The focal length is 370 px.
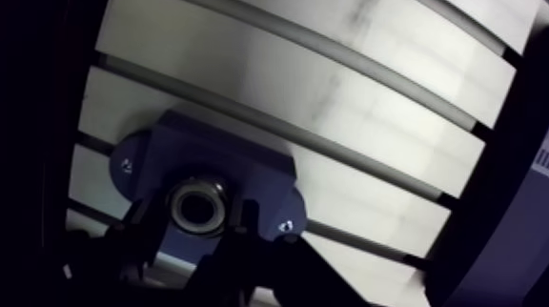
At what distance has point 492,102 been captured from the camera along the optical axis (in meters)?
0.19

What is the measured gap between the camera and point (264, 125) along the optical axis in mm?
201

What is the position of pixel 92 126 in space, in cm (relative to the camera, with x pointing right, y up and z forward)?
(-10.5, 1.7, 19.3)

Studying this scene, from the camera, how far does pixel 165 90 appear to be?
19.0cm

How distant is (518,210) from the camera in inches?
8.36

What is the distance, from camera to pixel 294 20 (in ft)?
0.57

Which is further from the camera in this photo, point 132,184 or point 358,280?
point 358,280

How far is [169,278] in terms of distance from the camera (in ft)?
0.76

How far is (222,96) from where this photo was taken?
193 millimetres

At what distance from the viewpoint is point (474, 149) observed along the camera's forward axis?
202 mm

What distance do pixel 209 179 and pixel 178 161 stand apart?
1.9 cm

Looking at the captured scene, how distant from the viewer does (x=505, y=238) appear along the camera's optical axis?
0.22 m

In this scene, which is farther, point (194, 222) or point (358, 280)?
point (358, 280)

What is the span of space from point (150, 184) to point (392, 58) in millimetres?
143

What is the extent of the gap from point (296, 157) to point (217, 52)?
0.236 ft

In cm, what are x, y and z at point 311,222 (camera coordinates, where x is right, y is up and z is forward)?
(2.3, -4.3, 22.7)

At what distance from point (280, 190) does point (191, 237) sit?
5.7 cm

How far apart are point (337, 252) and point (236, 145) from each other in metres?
0.10

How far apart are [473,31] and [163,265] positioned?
0.809 ft

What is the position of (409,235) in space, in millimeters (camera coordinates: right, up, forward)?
(89, -54, 226)
